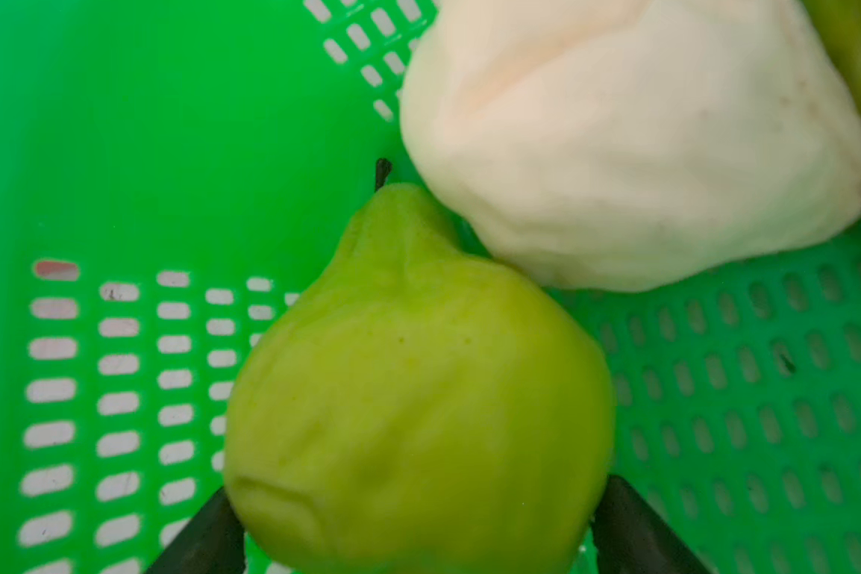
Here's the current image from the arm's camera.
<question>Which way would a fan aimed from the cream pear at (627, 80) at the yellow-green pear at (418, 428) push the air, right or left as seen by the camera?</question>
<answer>left</answer>
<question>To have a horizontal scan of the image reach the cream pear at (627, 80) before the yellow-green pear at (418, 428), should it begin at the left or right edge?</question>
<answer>right</answer>
